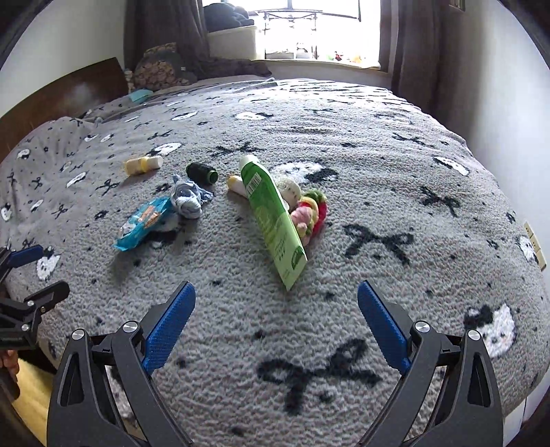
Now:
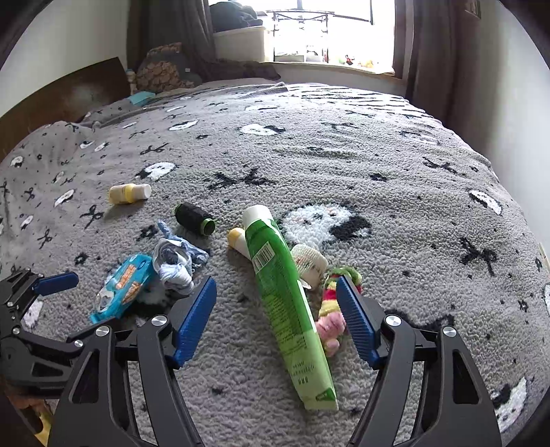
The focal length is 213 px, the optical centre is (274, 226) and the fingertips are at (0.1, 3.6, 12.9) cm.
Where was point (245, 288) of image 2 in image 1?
[240, 212]
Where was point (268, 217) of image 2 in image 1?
[257, 161]
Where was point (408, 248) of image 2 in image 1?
[369, 189]
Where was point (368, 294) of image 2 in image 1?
[334, 214]
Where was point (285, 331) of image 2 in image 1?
[269, 226]
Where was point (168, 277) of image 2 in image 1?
[184, 202]
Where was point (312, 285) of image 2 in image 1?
[289, 202]
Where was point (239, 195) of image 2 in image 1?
[235, 158]
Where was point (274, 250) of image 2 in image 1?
[261, 177]
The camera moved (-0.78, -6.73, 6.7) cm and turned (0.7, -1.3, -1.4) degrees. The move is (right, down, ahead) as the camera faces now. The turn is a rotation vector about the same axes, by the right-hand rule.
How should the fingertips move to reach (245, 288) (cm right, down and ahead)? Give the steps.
In image 1: (240, 212)
Lens distortion: small
With the camera's turn undone = (240, 212) rotated by (-0.7, 1.3, 1.4) degrees = (245, 214)
Shift in y = 214 - 288 = -74 px
Pixels from centre = 214 - 226 = -12 px
Depth = (focal length · move down - pixels from centre · move ahead) / shift = (213 · (-6.73) - (-12) · 6.7) / (-74) = (-1433.49 - (-80.4)) / (-74) = -1353.09 / (-74) = 18.3 cm
Right of the camera ≈ -2.6 cm
Down from the camera ≈ 5.5 cm
From the fingertips = (right, down, depth) - fingertips = (-2.6, 5.5, 18.3) - (0.1, 3.6, 12.9) = (-2.7, 1.9, 5.4) cm
Is that point where the fingertips would close? no
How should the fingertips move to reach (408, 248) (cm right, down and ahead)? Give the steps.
In image 1: (369, 189)
Lens distortion: too large to triangulate
Depth ≈ 19.3 cm
Right of the camera ≈ 14.3 cm
Down from the camera ≈ 2.4 cm
From the fingertips = (right, down, depth) - fingertips = (14.3, 2.4, 19.3) - (0.1, 3.6, 12.9) = (14.2, -1.2, 6.4) cm
Is that point where the fingertips would close? no
